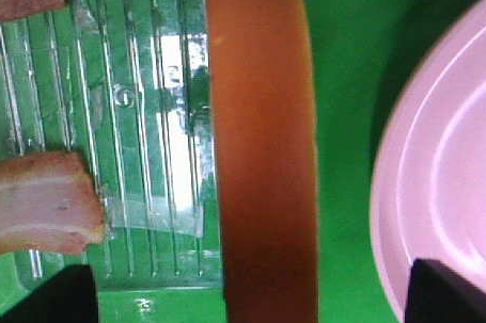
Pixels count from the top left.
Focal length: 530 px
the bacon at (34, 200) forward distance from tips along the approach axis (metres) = 0.110
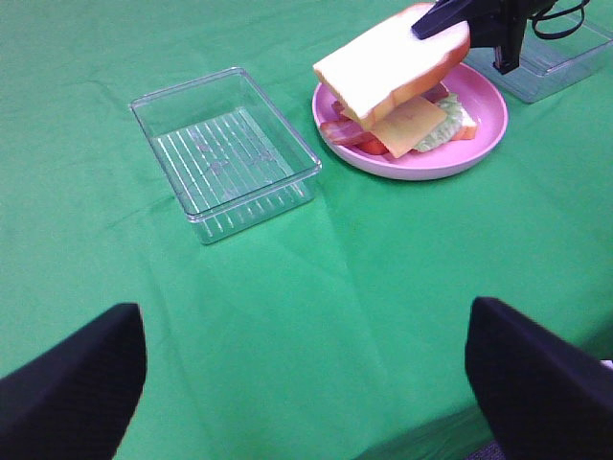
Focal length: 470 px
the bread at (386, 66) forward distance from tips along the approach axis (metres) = 0.358
